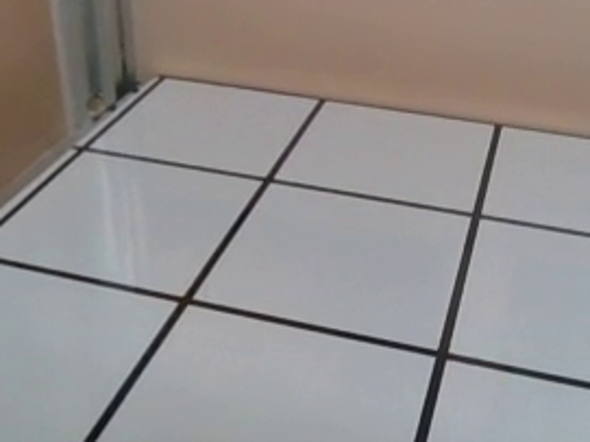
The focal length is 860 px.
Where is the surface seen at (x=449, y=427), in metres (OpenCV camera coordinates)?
(0.050, 0.067, 0.278)

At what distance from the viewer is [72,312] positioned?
0.326 m

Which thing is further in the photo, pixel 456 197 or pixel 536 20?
pixel 536 20

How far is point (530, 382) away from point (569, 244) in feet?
0.310

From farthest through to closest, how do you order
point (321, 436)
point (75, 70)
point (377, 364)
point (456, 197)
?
point (75, 70) > point (456, 197) > point (377, 364) > point (321, 436)

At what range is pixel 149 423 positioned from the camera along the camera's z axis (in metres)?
0.278

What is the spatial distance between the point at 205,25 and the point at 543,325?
30.0 centimetres

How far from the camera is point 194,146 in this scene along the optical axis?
441mm

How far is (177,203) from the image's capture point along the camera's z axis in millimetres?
394

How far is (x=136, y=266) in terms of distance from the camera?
35.2 centimetres

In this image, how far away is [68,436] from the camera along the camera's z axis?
27.2 centimetres

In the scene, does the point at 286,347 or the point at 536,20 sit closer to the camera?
the point at 286,347

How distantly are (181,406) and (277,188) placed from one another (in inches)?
5.82

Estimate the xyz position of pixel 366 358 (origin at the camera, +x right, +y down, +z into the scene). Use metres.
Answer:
(0.026, 0.049, 0.306)

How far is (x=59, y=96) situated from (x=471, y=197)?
26.1cm

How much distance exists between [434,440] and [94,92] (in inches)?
13.50

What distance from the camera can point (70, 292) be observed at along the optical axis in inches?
13.24

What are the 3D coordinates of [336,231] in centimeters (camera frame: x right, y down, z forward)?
(1.8, 0.5, 37.6)

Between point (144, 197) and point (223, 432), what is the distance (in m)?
0.154

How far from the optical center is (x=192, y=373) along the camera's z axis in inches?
11.74

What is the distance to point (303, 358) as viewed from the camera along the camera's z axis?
0.306m

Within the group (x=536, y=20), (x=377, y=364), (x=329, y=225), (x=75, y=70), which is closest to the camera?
(x=377, y=364)

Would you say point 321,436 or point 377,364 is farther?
point 377,364
